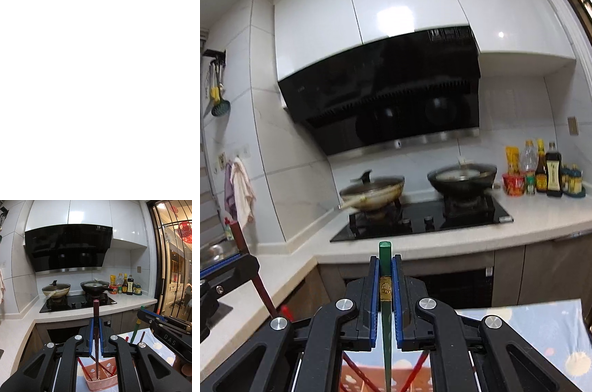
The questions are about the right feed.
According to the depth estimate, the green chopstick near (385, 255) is 114 millimeters from the camera.
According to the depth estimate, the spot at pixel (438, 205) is 1048 millimeters from the camera.
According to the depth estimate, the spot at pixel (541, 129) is 1006 millimeters from the camera.
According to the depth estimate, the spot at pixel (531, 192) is 935 millimeters from the camera.
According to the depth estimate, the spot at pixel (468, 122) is 1009 millimeters from the camera.
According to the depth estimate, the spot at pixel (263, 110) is 741 millimeters from the camera.
